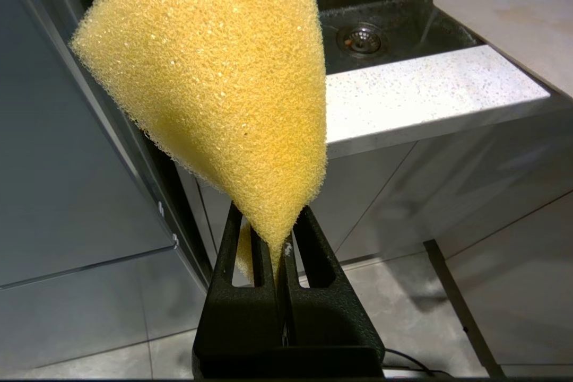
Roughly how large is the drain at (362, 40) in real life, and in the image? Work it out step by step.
Actual size ≈ 10.9 cm
Opposite edges: (337, 40), (384, 40)
Apparent size = 384 - 337 = 47 px
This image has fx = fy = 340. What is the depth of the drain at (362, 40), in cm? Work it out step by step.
Distance = focal length · actual size / apparent size = 340 · 10.9 / 47 = 78.9 cm
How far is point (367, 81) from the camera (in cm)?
43.3
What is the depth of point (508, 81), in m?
0.430
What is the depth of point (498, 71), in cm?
43.8
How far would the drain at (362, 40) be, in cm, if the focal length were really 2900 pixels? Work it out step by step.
Distance = focal length · actual size / apparent size = 2900 · 10.9 / 47 = 672.6 cm
